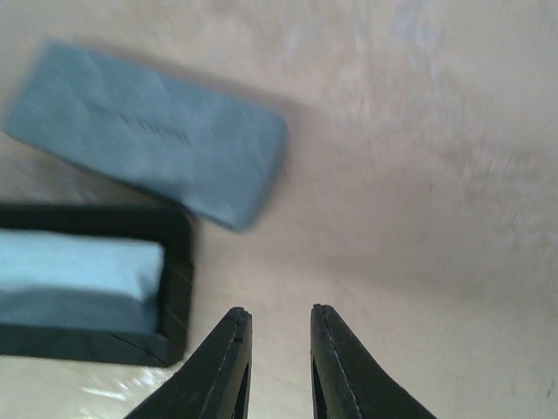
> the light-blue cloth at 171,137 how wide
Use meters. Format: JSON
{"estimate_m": 0.063}
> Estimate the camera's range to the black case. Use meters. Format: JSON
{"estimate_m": 0.191}
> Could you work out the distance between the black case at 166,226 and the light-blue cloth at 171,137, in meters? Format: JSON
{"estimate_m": 0.049}
